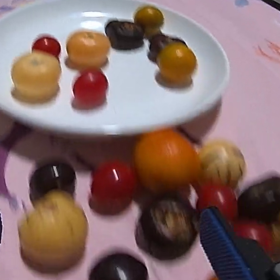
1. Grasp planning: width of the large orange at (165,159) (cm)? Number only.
4.3
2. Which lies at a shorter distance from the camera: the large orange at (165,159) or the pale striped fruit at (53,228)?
pale striped fruit
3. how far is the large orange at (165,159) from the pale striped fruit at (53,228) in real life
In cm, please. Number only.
7.9
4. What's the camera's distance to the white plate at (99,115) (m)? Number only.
0.246
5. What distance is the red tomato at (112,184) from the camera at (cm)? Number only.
18.2
